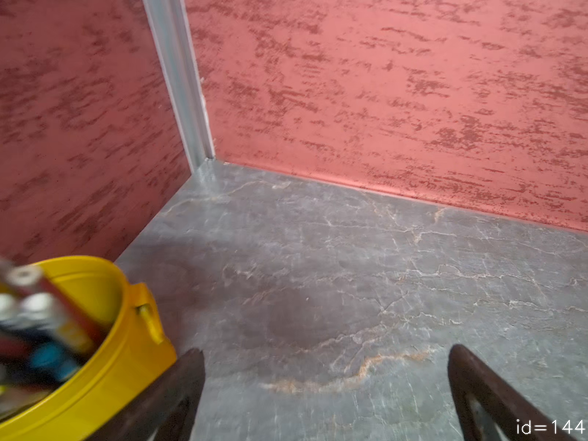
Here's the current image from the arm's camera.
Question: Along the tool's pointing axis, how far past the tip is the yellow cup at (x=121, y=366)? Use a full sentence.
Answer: The axial distance from the jaws to the yellow cup at (x=121, y=366) is 3.3 centimeters.

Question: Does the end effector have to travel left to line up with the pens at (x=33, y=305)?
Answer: yes

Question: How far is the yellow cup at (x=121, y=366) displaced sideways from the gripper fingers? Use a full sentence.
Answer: Taken left-right from the claw, the yellow cup at (x=121, y=366) is located 12.3 centimeters to the left.

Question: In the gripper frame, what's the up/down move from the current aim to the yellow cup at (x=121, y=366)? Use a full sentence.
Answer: The end-effector-frame vertical offset from the gripper line to the yellow cup at (x=121, y=366) comes out to 5.3 centimeters down.

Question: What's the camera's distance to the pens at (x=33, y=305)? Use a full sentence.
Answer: The range from the camera to the pens at (x=33, y=305) is 8.4 centimeters.

